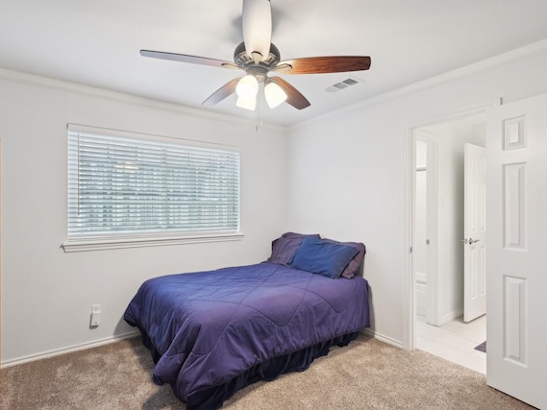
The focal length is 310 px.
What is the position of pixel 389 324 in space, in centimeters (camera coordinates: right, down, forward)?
(110, 114, 296)

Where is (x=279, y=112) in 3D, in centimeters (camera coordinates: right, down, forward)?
(6, -107, 357)

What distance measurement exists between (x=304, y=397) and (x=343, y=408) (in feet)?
0.85

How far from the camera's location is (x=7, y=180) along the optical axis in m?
2.41

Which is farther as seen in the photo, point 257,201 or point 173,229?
point 257,201

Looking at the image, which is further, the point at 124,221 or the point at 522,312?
the point at 124,221

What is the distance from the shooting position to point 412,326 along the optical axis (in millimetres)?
2835

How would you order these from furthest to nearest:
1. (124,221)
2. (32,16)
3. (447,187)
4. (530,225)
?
1. (447,187)
2. (124,221)
3. (530,225)
4. (32,16)

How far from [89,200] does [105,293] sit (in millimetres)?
883

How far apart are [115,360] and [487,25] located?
11.8 feet

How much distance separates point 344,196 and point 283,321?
1632 millimetres

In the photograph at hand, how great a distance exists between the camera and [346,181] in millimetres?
3377

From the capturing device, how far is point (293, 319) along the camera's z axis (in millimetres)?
2342

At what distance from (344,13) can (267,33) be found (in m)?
0.55

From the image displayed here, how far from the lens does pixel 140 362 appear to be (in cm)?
250

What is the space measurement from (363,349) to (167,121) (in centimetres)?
295

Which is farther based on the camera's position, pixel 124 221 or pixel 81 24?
pixel 124 221

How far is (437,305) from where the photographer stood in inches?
136

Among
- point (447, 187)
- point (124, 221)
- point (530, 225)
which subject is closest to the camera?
point (530, 225)

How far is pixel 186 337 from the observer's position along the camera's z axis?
191cm

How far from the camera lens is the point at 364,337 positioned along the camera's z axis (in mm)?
3092

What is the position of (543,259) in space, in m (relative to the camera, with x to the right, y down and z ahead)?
(1.69, 0.34, 1.98)

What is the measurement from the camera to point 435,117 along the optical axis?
2.64 m
